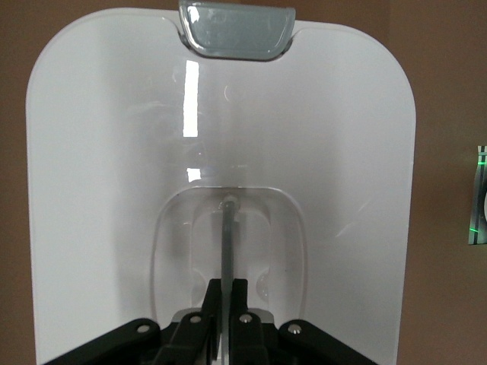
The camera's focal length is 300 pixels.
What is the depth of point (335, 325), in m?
0.189
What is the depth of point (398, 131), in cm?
17.6
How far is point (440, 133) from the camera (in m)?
0.501
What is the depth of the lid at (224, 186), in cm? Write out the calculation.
True size ≈ 22.3 cm
Edge pixels: (28, 186), (411, 186)
Size in the image = 411 − 28 = 383 px
Depth = focal length × true size ÷ size in the image = 300 × 22.3 ÷ 383 = 17.5 cm
